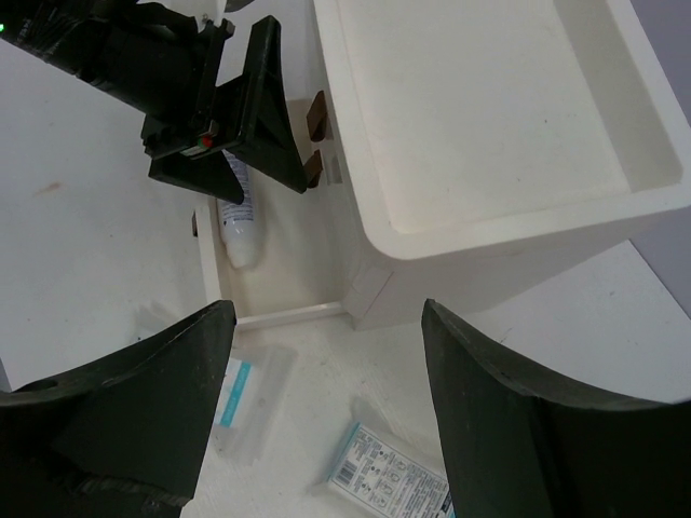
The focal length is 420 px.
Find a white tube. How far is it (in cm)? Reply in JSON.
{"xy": [235, 218], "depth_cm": 43.7}
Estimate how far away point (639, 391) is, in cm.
47.6
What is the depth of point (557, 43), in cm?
30.2
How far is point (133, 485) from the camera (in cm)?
8.2
